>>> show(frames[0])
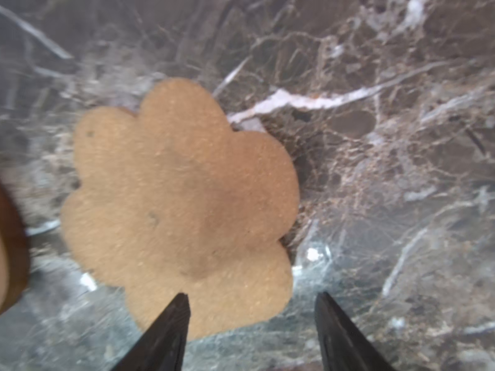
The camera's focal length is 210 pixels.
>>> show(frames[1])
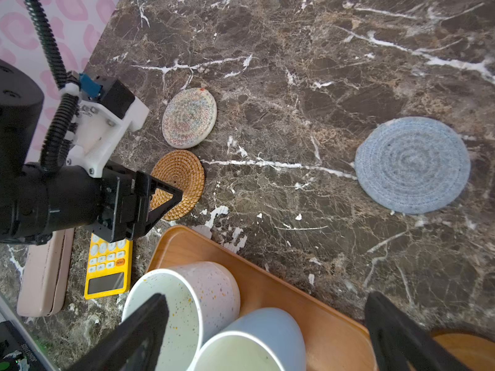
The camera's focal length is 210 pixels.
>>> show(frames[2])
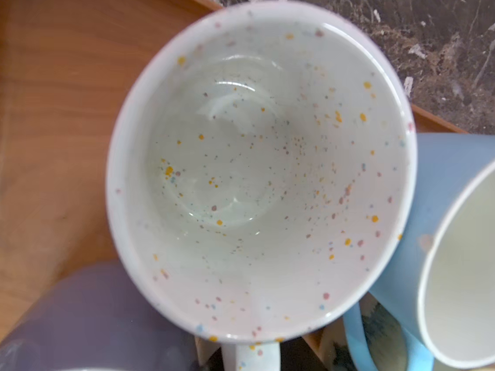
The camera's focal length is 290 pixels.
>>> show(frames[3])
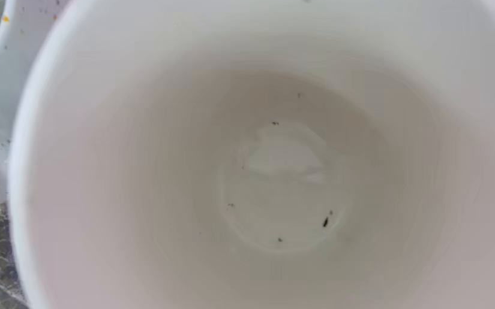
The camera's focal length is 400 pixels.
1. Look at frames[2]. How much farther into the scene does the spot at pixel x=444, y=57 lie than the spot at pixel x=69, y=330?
87 mm.
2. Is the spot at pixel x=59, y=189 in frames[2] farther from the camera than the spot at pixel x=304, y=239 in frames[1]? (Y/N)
N.
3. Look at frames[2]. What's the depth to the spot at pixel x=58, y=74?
146 mm.
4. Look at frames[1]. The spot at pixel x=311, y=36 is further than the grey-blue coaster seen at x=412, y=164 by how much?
92 mm.
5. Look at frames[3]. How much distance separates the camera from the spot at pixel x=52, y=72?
64 mm.
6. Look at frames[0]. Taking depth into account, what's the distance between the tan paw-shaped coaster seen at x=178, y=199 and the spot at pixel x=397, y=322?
139 mm.
